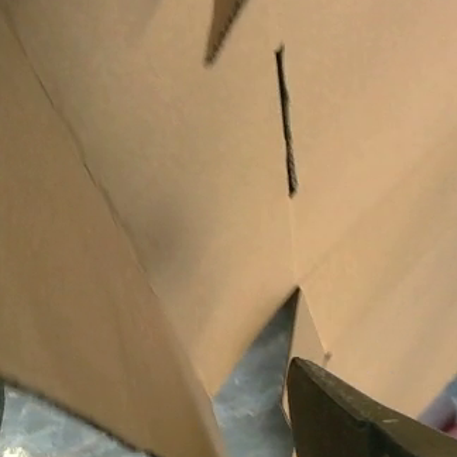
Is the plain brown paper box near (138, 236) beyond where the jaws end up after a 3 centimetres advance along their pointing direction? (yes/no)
Yes.
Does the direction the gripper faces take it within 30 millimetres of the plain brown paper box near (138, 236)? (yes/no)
Yes.
